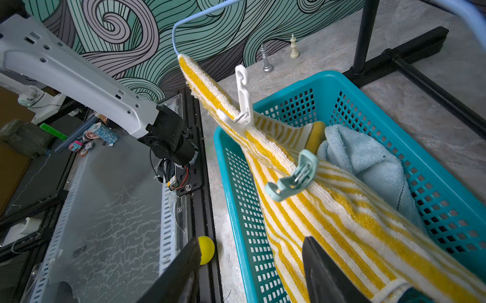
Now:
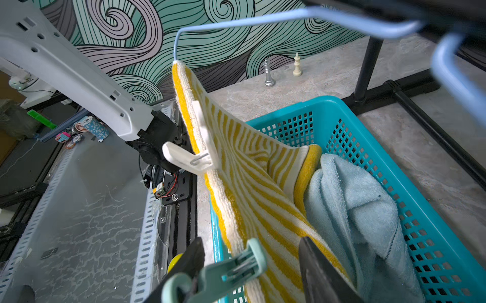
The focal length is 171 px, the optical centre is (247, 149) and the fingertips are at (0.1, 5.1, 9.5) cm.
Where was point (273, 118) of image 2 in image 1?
[275, 99]
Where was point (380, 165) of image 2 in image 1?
[383, 130]
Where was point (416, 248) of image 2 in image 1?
[424, 203]
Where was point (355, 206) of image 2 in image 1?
[361, 169]
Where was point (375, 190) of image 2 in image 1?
[379, 152]
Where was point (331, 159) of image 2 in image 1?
[335, 128]
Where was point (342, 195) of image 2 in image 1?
[348, 160]
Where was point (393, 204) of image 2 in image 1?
[398, 162]
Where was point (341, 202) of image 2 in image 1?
[348, 167]
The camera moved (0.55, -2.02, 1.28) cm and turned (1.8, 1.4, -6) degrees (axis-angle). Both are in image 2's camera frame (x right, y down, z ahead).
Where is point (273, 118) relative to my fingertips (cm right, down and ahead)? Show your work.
Match in image 1: (275, 99)
Lens distortion: small, but non-square pixels can throw off triangulation
Depth ~ 32.7 cm
Right of the camera ~ 5.0 cm
Down from the camera ~ -5.6 cm
Offset = (right, down, depth) - fingertips = (5.0, -5.6, 32.7) - (0.1, 5.1, 9.5) = (4.9, -10.7, 23.2) cm
Between the fingers? no
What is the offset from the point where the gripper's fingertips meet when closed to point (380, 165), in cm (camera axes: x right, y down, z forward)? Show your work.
Match in image 1: (383, 130)
Lens distortion: small, but non-square pixels can throw off triangulation
Depth ~ 24.2 cm
Right of the camera ~ 18.8 cm
Down from the camera ~ 2.1 cm
Offset = (right, down, depth) - fingertips = (18.8, 2.1, 24.2) - (0.1, 5.1, 9.5) = (18.7, -3.0, 14.7) cm
Between the fingers? no
